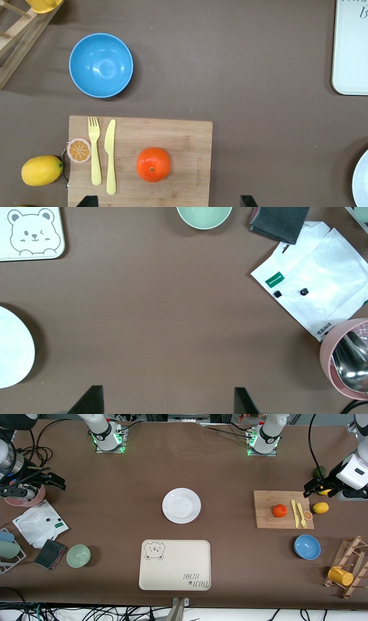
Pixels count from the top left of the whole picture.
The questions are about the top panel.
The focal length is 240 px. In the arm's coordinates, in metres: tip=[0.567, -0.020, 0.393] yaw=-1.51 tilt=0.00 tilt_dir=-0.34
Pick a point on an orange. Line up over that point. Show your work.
Orange: at (153, 163)
Spot straight below the gripper: (180, 122)
Error right in the picture ≈ -0.057 m
Error up in the picture ≈ -0.077 m
Picture right, in the arm's axes = (cos(yaw), sin(yaw)) = (cos(-1.51), sin(-1.51)) = (0.061, -0.998)
Picture up, in the arm's axes = (-sin(yaw), cos(yaw)) = (0.998, 0.061)
Move = error right × picture right + error up × picture up = -0.057 × (0.061, -0.998) + (-0.077) × (0.998, 0.061) = (-0.080, 0.052) m
Target = tip + move = (0.567, -0.020) + (-0.080, 0.052) = (0.487, 0.032) m
Length of the move = √((-0.080)² + 0.052²) = 0.095 m
Lined up to begin with (within 0.02 m)? 0.095 ≥ 0.02, so no
